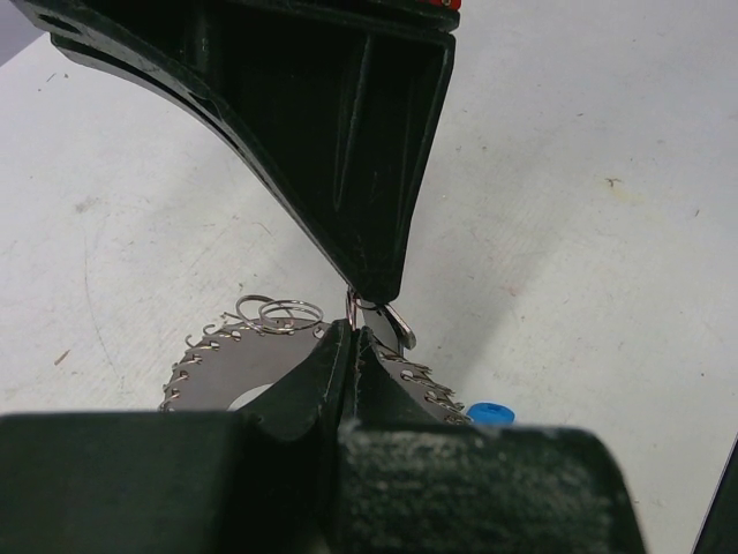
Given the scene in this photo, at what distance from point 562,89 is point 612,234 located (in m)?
0.128

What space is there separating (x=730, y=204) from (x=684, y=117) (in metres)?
0.073

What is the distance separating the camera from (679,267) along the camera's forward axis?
254 mm

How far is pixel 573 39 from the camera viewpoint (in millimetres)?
352

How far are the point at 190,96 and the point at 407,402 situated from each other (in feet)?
0.279

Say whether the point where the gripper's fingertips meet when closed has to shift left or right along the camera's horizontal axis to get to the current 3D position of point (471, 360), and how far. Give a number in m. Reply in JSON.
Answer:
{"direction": "right", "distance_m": 0.062}

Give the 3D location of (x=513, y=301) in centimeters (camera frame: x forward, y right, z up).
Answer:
(26.1, 8.5, -1.1)

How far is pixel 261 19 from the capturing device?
3.95 inches

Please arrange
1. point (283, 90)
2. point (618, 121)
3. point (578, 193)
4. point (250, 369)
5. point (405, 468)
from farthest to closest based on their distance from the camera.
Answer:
1. point (618, 121)
2. point (578, 193)
3. point (250, 369)
4. point (283, 90)
5. point (405, 468)

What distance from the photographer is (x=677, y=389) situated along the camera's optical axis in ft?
0.738

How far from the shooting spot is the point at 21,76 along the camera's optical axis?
46.6cm

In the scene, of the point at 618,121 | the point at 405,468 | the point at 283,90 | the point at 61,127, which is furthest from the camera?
the point at 61,127

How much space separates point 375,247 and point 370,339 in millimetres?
29

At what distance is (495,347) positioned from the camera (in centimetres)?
25.0

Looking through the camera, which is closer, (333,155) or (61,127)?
(333,155)

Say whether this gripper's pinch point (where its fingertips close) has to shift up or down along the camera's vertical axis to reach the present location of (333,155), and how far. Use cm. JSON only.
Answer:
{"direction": "up", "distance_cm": 5.1}

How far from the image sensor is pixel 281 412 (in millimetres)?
77

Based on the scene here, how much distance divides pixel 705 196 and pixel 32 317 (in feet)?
1.474

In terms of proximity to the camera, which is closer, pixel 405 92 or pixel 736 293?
pixel 405 92

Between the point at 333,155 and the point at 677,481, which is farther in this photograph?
the point at 677,481

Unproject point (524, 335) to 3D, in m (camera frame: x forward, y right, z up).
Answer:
(0.251, 0.087, -0.029)

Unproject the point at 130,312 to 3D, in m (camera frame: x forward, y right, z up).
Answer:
(0.304, -0.159, -0.020)

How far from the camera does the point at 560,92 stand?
32.9 cm

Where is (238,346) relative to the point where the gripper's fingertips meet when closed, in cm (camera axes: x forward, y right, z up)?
(2.3, -4.4, -0.7)

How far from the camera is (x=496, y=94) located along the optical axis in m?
0.339

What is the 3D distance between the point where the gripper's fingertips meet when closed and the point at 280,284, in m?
0.153

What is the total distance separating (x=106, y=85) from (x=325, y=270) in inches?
12.61
